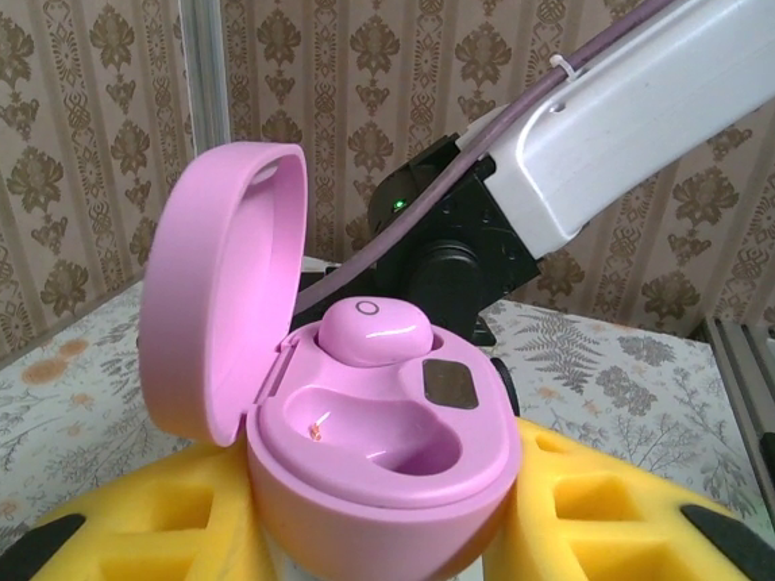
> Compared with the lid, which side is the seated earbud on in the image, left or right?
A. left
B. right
B
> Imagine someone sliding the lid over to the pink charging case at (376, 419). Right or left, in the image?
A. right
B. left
A
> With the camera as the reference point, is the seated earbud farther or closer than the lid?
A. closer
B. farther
B
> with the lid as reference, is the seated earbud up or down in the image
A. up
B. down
B
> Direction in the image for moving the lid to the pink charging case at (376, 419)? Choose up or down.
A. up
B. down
B
